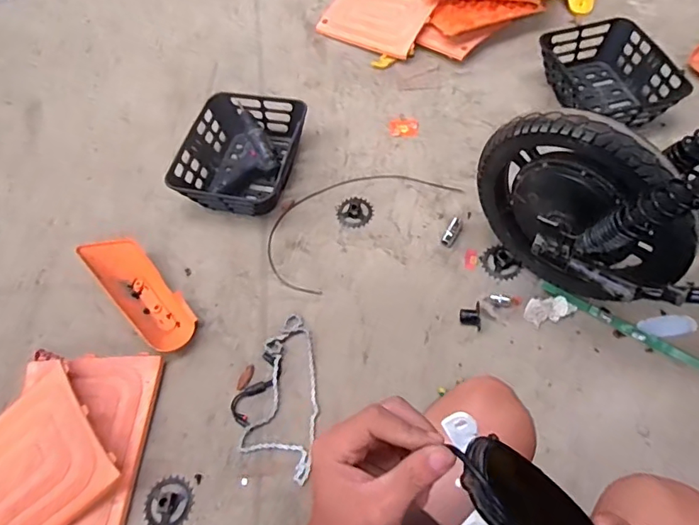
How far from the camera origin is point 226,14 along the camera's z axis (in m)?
1.559

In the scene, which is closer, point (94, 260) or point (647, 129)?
point (94, 260)

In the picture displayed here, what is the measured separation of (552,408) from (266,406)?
528mm

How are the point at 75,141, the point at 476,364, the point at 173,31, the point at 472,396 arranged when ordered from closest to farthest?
the point at 472,396 → the point at 476,364 → the point at 75,141 → the point at 173,31

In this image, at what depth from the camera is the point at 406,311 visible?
3.325ft

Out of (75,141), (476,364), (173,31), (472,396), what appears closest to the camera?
(472,396)

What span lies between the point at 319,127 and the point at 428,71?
37.0cm

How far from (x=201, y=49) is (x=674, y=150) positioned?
1.312 meters

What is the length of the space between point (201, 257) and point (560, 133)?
2.614 ft

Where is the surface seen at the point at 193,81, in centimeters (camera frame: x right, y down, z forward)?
(-45.8, -53.5, 142.6)

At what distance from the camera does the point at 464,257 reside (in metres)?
1.066

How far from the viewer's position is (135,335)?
3.408 ft

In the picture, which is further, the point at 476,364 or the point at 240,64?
the point at 240,64

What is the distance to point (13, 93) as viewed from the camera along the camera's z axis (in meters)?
1.437

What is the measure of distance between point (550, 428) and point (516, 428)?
448mm

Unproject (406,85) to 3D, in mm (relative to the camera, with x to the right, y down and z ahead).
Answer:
(163, -500, 1351)

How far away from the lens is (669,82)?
1167 mm

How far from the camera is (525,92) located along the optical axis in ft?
4.240

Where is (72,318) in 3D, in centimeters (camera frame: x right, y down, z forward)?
(-60.3, 12.0, 108.1)

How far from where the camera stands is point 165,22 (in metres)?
1.581

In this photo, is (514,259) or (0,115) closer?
(514,259)

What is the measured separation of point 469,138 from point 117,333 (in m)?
0.945

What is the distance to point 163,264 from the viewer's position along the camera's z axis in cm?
112.5
